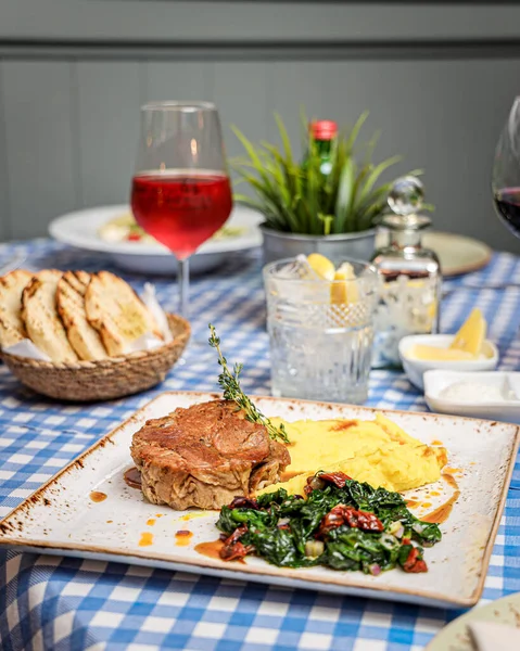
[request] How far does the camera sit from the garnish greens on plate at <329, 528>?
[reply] Along the camera's viewing axis, the garnish greens on plate at <329, 528> is 33.1 in out.
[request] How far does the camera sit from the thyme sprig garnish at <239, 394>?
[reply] Along the camera's viewing axis, the thyme sprig garnish at <239, 394> is 37.9 in out.
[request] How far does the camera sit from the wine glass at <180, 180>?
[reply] Along the camera's viewing axis, the wine glass at <180, 180> is 48.0 in out.
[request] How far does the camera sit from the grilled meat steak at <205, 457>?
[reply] Along the camera's viewing axis, the grilled meat steak at <205, 457> is 35.2 in out.
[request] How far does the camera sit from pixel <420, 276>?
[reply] Along the camera's viewing axis, pixel <420, 276> is 47.6 in out.
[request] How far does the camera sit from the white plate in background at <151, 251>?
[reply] Along the camera's viewing axis, the white plate in background at <151, 251> is 57.3 in out.
